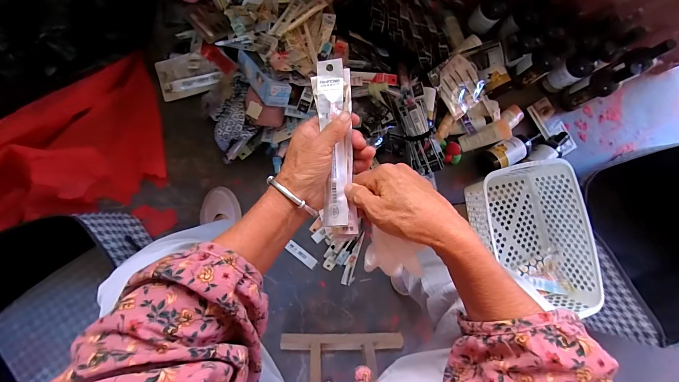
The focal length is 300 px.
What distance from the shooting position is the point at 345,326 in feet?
2.40

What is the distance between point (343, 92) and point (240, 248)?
18.5 centimetres

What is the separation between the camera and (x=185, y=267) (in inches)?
9.41

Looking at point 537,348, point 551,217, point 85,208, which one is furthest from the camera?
point 85,208

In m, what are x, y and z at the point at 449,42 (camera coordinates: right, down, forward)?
(0.291, -0.393, 0.786)

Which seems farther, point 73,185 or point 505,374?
point 73,185

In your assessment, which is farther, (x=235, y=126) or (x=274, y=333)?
(x=274, y=333)

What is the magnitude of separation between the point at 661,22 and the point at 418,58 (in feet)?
1.85

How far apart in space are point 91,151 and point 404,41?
77.6 cm

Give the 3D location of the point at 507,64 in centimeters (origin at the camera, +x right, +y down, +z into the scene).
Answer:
(42.5, -31.9, 75.0)

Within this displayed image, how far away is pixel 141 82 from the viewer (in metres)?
0.75

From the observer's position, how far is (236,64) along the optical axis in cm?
68.4

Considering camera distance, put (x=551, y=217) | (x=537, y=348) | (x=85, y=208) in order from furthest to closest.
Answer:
(x=85, y=208) > (x=551, y=217) > (x=537, y=348)

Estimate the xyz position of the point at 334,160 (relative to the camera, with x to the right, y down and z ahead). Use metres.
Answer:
(-0.006, -0.033, 0.312)

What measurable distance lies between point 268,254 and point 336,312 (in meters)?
0.52

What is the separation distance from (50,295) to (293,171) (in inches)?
32.13

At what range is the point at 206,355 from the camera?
0.740 feet

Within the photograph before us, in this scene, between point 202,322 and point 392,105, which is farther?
point 392,105

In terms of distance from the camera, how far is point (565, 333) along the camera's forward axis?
0.24 metres

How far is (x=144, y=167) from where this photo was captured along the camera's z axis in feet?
2.44

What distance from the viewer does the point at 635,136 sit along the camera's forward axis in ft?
2.73

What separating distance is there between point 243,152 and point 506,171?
0.56 meters

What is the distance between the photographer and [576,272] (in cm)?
60.0
